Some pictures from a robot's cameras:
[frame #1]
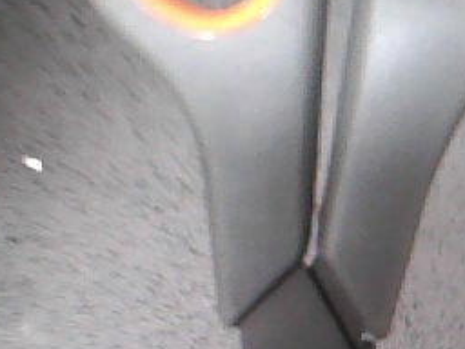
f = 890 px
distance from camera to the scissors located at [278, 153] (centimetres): 11
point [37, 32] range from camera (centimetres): 37
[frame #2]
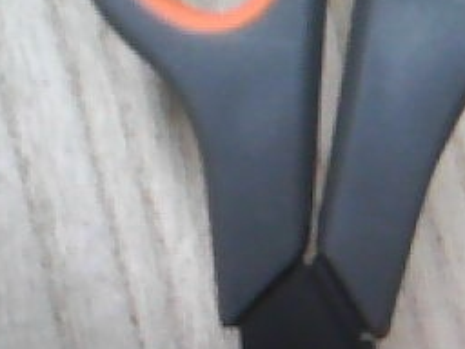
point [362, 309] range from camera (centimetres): 12
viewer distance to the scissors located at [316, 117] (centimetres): 11
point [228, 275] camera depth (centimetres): 12
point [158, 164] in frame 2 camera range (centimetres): 16
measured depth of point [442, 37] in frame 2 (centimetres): 10
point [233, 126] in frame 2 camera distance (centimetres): 11
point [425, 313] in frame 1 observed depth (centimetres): 34
